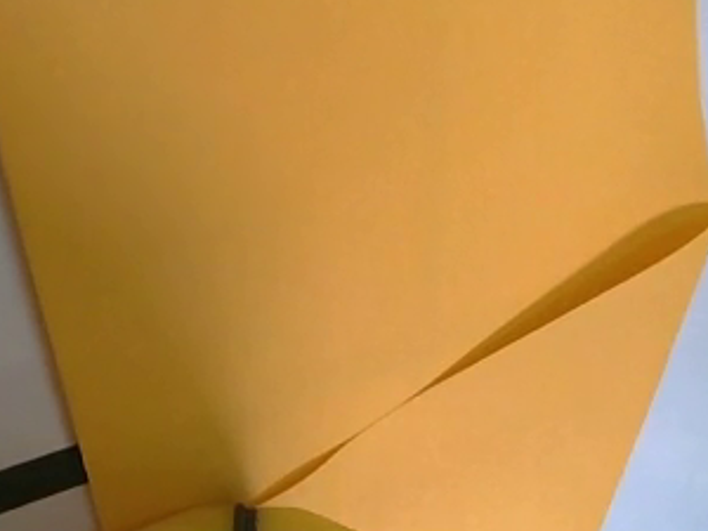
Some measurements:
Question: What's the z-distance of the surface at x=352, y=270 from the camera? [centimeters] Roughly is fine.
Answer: 10 centimeters

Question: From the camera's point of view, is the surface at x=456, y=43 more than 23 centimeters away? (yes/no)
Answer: no

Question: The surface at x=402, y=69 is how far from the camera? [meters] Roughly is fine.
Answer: 0.10 meters

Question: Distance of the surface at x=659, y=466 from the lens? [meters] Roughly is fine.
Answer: 0.15 meters

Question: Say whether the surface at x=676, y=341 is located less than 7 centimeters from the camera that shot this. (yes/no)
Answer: no

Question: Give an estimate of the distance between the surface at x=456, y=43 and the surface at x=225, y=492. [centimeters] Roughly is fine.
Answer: 5 centimeters

